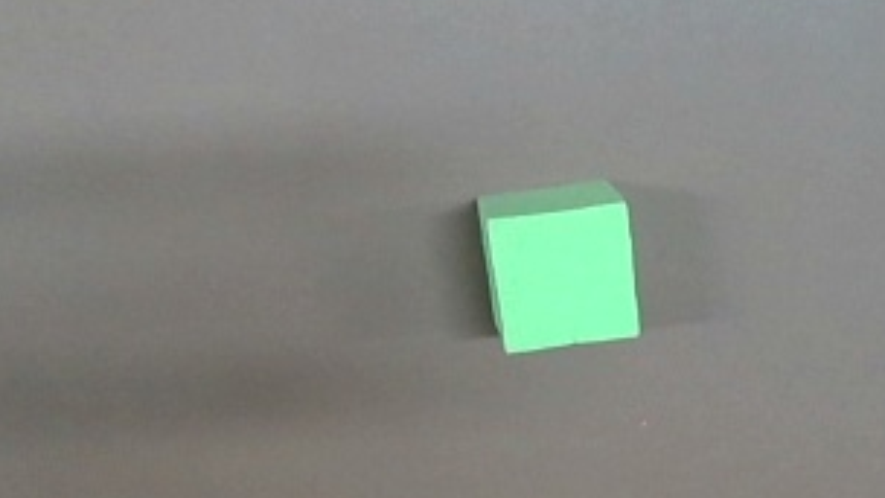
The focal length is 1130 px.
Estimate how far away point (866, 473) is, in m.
0.57
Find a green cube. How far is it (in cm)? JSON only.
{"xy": [557, 266], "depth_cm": 47.8}
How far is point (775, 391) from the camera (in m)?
0.56
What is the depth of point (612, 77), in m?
0.51
